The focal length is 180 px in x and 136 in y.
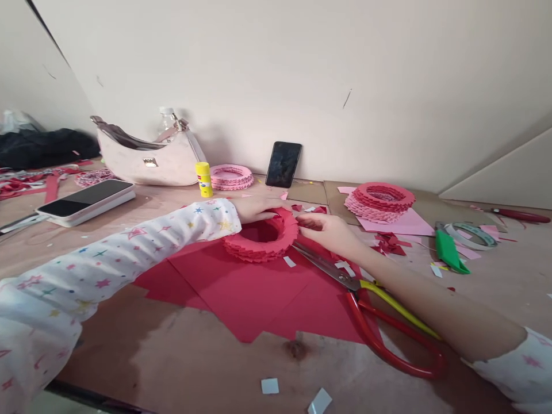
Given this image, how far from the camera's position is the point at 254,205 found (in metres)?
0.277

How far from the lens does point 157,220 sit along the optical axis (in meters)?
0.217

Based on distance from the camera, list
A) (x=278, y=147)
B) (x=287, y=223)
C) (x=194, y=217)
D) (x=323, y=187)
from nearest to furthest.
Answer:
(x=194, y=217) < (x=287, y=223) < (x=278, y=147) < (x=323, y=187)

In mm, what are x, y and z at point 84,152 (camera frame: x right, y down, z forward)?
(-704, -265, 593)

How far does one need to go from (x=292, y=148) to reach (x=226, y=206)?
334 mm

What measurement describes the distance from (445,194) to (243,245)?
65.6cm

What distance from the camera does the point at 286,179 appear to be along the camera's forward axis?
1.715 ft

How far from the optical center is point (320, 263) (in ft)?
1.008

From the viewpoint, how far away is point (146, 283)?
239mm

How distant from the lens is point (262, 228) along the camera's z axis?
36.3cm

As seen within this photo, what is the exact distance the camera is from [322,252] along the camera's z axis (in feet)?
1.102

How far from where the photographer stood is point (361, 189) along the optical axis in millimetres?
435

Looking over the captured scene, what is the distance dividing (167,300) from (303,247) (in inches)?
8.91

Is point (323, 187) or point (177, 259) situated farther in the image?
point (323, 187)

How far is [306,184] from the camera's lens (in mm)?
569

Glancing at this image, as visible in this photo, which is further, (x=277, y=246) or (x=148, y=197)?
(x=148, y=197)

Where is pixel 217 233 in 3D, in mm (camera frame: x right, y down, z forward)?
(-85, 52, 255)

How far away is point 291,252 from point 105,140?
1.687 feet

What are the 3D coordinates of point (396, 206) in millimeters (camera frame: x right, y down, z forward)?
(249, -1, 404)

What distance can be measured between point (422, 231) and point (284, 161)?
0.393m

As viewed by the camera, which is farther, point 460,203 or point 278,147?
point 460,203

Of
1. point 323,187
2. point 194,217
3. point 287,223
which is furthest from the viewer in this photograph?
point 323,187

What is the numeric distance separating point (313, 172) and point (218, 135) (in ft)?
1.052
